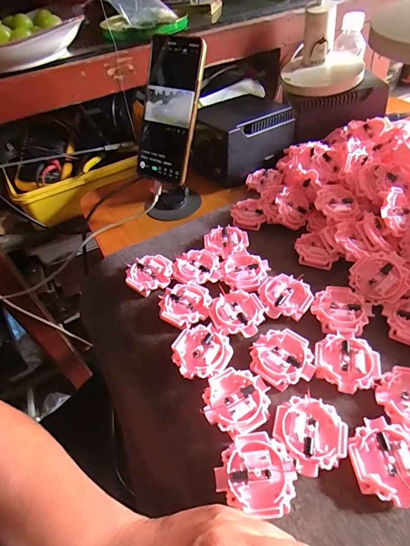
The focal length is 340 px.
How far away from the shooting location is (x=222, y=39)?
53.6 centimetres

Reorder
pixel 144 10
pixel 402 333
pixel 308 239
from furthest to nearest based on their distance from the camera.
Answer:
pixel 144 10, pixel 308 239, pixel 402 333

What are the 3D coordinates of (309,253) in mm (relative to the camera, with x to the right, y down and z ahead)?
(119, -22, 385)

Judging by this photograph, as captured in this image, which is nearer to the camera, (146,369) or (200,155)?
(146,369)

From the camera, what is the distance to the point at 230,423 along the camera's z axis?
0.862ft

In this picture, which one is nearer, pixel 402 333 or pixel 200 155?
pixel 402 333

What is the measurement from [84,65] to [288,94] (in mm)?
334

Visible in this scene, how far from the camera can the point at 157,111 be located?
431 millimetres

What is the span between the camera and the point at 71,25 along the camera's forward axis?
16.31 inches

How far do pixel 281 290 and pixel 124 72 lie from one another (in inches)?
15.42

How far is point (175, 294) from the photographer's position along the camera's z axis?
1.171 ft

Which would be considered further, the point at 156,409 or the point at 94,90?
the point at 94,90

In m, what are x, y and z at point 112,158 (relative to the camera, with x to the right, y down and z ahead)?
(-0.171, -0.212, 0.629)

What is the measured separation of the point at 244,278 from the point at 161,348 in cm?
11.4

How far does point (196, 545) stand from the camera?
0.587ft

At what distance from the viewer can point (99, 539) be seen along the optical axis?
0.202 metres

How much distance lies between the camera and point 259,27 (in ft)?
1.836

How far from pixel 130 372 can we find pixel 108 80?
0.404 m

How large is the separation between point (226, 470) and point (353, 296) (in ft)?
0.661

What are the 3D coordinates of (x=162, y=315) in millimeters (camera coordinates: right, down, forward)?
(-44, 44, 345)

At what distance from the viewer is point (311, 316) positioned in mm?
337

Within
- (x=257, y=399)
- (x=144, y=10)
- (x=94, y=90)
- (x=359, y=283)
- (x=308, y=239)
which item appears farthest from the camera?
(x=144, y=10)

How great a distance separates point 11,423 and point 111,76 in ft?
1.476
